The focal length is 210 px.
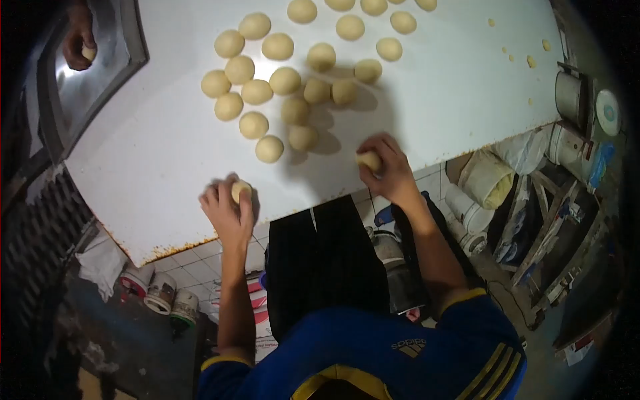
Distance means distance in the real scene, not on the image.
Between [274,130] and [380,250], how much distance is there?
1305 mm

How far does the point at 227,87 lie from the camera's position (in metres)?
0.278

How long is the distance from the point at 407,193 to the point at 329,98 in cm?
21.5

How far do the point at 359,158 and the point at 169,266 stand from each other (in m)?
1.944

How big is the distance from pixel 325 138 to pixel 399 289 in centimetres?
119.6

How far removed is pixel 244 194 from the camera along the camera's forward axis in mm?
373

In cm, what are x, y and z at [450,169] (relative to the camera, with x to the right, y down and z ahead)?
(96.1, -24.5, 129.4)

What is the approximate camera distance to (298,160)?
389 millimetres

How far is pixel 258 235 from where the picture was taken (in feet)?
4.814

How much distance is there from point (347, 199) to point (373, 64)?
1.840ft

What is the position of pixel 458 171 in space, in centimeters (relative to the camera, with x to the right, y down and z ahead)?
(95.8, -22.0, 118.6)

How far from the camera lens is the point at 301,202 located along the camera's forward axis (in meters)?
0.444

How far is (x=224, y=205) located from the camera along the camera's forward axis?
1.137 feet

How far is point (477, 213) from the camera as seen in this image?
1192 millimetres

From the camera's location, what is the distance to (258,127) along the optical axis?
0.318m

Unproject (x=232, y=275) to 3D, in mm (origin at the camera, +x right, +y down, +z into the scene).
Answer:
(-171, 141, 364)

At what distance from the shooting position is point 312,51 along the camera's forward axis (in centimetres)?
26.3
